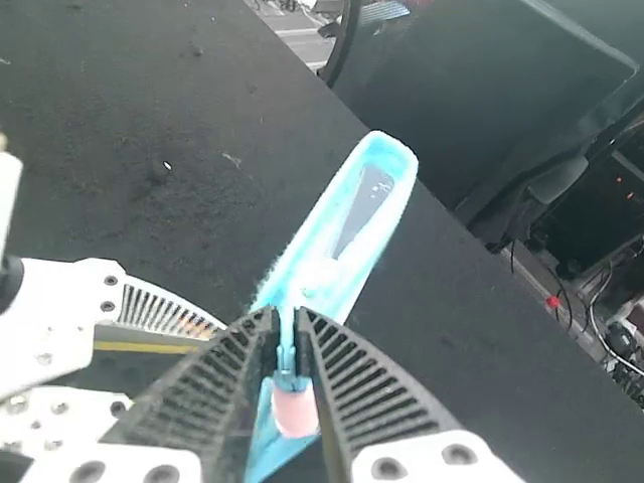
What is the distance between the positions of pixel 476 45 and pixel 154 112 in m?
0.452

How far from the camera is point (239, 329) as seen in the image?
11.9 cm

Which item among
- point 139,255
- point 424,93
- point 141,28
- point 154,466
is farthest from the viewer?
point 424,93

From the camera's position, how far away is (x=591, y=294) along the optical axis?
5.207ft

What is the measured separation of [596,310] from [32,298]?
174.5 centimetres

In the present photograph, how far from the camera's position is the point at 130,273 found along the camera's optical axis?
34.8 cm

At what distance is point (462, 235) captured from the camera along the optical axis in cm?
49.1

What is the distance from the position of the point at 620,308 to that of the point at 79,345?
5.778ft

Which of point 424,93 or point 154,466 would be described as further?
point 424,93

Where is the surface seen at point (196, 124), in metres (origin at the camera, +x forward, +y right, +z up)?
(0.460, -0.135, 0.119)

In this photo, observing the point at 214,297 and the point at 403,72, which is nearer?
the point at 214,297

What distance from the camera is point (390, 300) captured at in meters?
0.412

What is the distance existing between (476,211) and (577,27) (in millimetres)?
283

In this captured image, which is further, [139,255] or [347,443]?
[139,255]

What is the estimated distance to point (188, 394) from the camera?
0.093 meters

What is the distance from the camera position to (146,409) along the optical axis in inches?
3.51

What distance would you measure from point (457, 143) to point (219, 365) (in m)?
0.666

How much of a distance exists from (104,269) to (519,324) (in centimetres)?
38.8

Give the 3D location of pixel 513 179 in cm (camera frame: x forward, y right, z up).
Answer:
(67.6, 27.2, 9.3)

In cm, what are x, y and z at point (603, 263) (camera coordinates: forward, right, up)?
(150.4, 90.0, -7.0)

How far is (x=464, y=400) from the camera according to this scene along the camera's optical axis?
0.379m

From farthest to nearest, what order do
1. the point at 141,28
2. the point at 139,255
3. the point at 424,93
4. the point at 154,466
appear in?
the point at 424,93
the point at 141,28
the point at 139,255
the point at 154,466

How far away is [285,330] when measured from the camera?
5.34 inches
